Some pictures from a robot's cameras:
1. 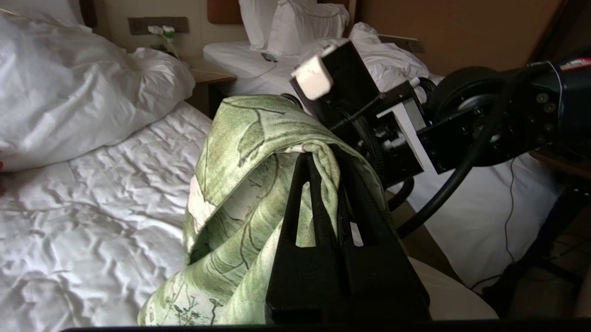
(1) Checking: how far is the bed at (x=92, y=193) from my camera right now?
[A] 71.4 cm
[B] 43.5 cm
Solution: [A]
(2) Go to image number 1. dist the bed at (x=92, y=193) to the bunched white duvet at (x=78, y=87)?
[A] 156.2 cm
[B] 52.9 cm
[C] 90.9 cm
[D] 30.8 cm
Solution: [D]
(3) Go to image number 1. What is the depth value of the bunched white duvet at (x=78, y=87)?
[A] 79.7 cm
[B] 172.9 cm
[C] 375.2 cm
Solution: [A]
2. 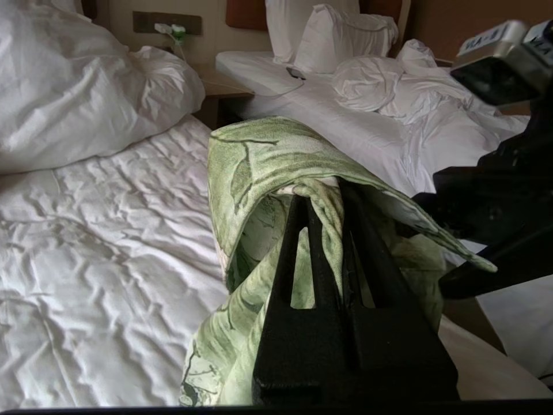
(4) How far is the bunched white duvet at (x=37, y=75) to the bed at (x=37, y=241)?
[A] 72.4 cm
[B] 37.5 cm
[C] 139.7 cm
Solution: [B]
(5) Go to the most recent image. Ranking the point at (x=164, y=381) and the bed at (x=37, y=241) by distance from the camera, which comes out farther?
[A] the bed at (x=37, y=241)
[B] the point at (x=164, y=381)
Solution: [A]
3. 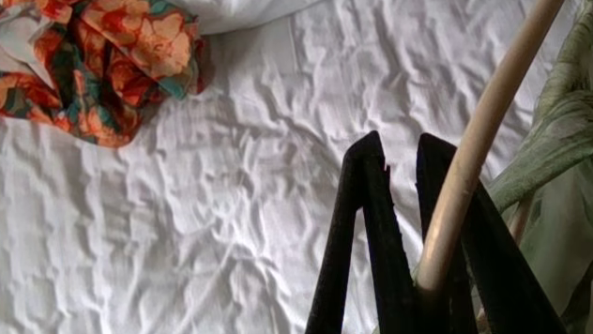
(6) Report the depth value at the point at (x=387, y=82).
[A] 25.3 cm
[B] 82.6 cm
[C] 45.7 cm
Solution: [B]
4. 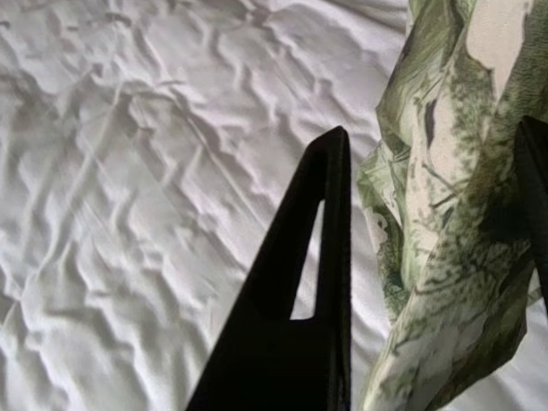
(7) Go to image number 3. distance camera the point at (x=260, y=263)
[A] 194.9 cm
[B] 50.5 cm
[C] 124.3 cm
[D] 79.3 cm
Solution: [D]
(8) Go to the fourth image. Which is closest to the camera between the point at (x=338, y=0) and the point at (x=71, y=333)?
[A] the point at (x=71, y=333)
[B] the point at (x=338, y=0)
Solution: [A]
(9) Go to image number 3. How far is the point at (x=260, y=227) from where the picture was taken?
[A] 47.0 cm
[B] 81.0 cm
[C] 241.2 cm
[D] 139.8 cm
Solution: [B]
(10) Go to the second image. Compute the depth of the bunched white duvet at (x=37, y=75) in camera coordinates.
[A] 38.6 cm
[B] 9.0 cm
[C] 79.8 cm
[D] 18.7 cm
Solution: [C]
